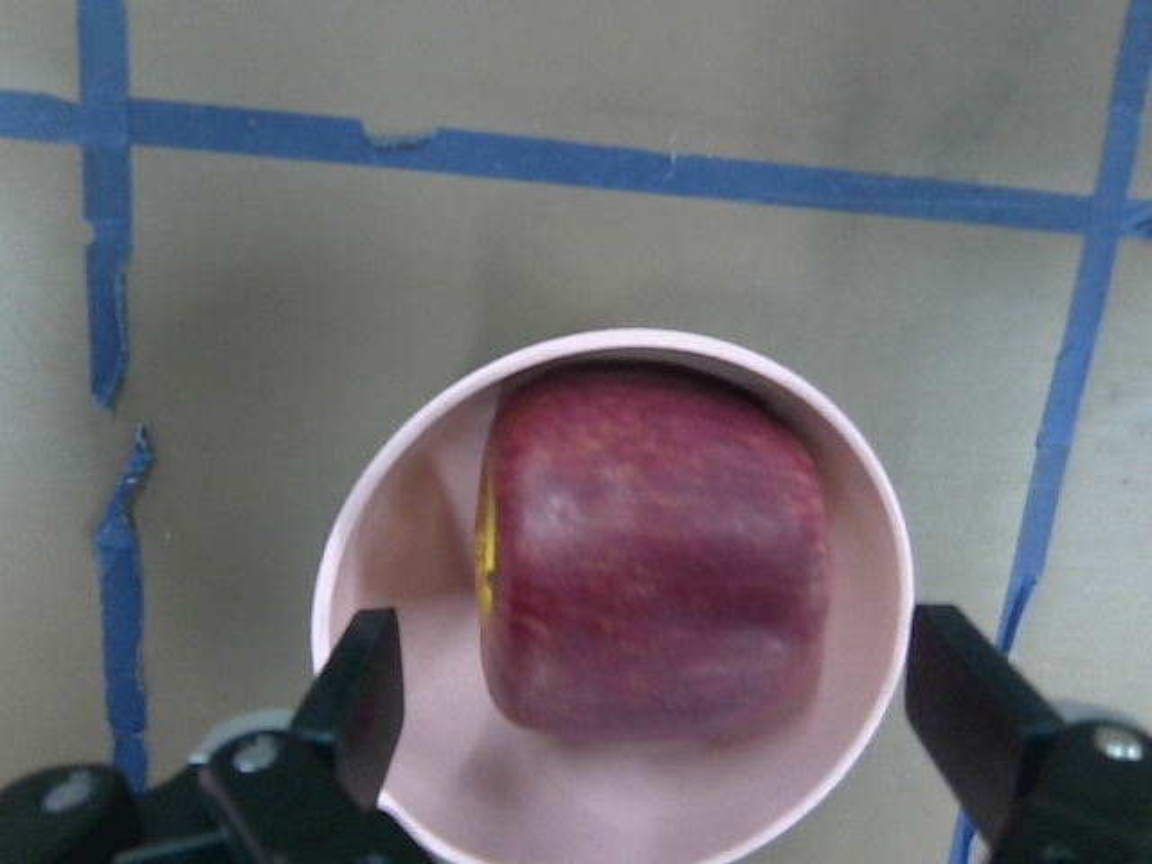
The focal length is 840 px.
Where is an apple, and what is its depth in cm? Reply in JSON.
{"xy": [654, 558], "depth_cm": 16.6}
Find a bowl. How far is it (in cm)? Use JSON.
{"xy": [486, 791], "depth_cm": 20.4}
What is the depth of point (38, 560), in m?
0.201
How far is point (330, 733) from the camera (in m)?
0.109
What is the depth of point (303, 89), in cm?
18.7
